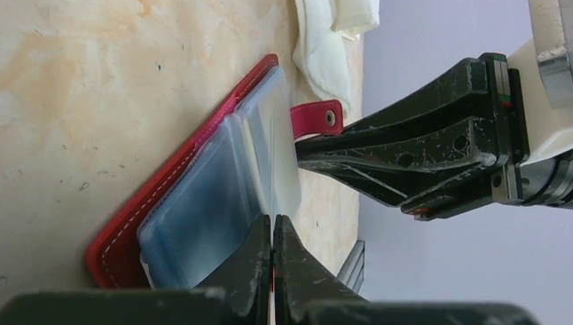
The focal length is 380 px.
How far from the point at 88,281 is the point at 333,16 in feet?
0.881

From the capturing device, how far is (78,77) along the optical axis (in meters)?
0.094

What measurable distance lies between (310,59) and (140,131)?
0.562 feet

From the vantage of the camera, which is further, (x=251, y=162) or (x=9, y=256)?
(x=251, y=162)

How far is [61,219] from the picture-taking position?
0.090m

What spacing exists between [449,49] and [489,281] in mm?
386

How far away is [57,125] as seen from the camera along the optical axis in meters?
0.088

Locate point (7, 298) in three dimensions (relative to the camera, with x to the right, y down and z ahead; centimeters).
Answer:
(-5.9, 2.9, 7.7)

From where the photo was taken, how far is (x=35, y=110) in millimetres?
83

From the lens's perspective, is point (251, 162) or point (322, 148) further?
point (322, 148)

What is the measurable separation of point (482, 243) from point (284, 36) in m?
0.551

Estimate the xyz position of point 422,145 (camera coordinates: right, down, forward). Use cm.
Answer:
(7.2, -0.9, 20.7)

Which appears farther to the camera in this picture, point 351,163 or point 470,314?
point 351,163

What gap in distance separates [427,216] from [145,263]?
199mm

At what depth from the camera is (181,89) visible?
0.449ft

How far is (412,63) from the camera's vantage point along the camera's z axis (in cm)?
64.8

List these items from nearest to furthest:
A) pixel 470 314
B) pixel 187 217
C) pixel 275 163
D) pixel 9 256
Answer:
pixel 470 314
pixel 9 256
pixel 187 217
pixel 275 163

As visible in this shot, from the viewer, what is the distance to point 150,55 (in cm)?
12.1

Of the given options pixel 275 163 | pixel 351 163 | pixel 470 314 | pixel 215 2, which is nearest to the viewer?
pixel 470 314

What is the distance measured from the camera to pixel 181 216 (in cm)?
12.1

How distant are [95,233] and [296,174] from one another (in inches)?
6.23

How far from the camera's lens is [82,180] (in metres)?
0.096

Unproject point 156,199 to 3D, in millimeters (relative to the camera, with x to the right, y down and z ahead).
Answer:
(-41, 12, 118)
